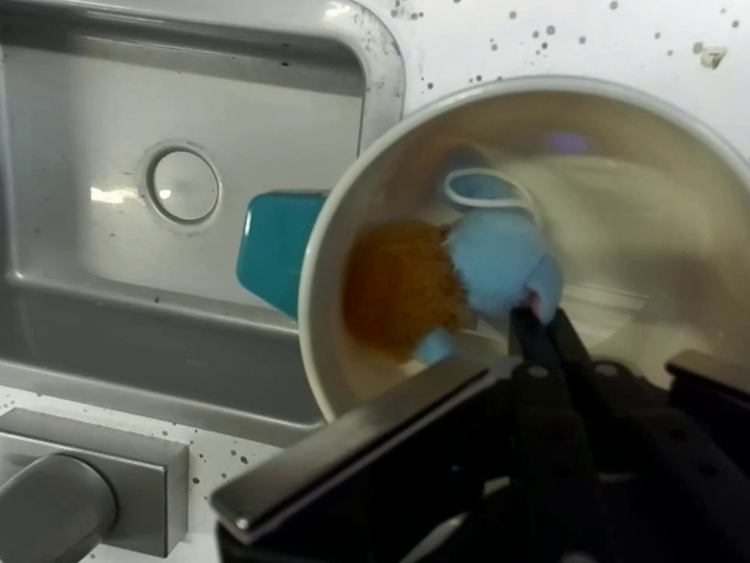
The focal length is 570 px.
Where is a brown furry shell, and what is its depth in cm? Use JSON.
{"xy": [405, 298], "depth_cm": 17.1}
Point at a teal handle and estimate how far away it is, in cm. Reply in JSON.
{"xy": [283, 212], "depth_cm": 15.5}
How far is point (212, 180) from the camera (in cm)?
30.0
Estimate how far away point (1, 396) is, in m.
0.276
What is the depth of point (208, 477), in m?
0.271
